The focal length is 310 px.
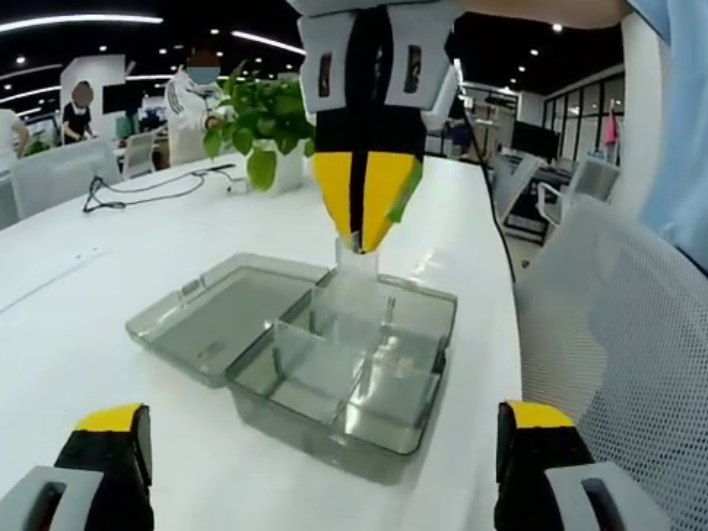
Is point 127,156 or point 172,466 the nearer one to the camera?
point 172,466

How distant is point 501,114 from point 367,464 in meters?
6.154

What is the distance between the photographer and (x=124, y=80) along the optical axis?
10.981ft

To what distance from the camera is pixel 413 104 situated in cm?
11.7

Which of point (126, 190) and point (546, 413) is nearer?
point (546, 413)

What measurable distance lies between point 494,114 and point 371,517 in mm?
6148

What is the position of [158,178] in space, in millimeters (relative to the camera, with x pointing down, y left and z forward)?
(-298, 645, 849)

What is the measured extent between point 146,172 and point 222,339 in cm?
288.6

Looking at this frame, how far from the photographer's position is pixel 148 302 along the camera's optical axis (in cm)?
27.3

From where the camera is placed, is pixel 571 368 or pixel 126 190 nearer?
pixel 571 368

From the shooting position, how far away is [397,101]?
120mm

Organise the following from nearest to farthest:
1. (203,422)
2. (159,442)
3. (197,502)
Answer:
(197,502), (159,442), (203,422)

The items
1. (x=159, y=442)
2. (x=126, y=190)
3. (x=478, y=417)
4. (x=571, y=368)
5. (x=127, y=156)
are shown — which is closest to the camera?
(x=159, y=442)

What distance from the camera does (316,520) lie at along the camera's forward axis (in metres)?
0.122

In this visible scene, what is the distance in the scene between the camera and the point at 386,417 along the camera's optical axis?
0.626ft

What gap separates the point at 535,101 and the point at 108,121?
728.3cm

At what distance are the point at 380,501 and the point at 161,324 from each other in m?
0.208

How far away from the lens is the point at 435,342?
0.266 meters

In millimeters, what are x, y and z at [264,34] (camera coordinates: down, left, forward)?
(-3730, 1302, 3753)

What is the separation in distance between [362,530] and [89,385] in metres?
0.225

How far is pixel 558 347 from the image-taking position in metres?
0.259

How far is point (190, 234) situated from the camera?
17.52 inches

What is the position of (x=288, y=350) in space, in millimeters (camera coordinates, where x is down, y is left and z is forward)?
(59, 45, 204)
